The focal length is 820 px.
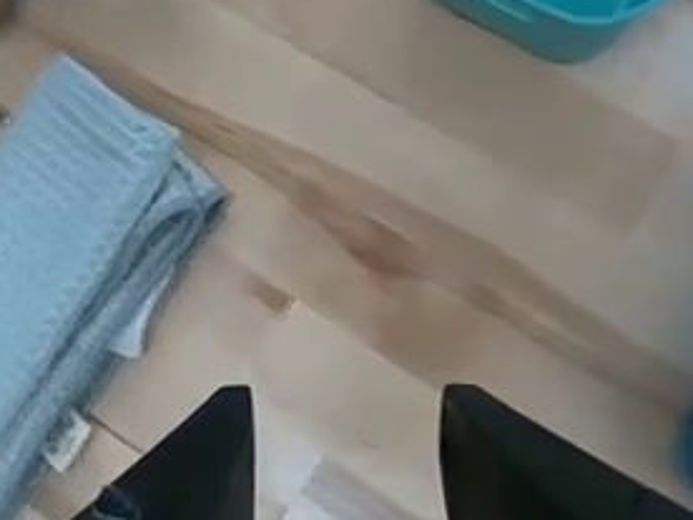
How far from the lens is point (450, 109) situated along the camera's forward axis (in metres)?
0.336

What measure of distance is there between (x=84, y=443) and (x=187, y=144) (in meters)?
0.131

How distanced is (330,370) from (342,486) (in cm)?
4.5

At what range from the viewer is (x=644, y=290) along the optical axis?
0.318 meters

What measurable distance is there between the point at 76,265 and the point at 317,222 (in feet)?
0.317

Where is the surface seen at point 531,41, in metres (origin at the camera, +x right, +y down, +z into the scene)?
(0.070, -0.083, 0.322)

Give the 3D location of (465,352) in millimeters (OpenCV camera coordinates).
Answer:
(45, 36, 320)

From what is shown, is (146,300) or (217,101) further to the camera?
(217,101)

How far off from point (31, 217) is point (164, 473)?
0.267m

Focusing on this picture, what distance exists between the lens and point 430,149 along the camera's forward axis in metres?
0.334

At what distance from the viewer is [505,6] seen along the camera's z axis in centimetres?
29.7

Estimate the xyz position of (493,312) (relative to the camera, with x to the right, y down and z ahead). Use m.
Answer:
(0.056, 0.021, 0.321)

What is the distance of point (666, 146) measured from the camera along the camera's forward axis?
326mm

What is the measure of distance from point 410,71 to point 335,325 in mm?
108

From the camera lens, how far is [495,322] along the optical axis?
0.321 metres

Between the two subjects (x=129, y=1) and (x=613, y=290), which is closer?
(x=613, y=290)

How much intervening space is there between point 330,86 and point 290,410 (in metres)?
0.134

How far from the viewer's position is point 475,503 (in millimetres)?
92

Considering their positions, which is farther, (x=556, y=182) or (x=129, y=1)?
(x=129, y=1)

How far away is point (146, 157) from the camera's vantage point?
30.8 cm

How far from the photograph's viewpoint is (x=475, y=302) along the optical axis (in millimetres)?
322
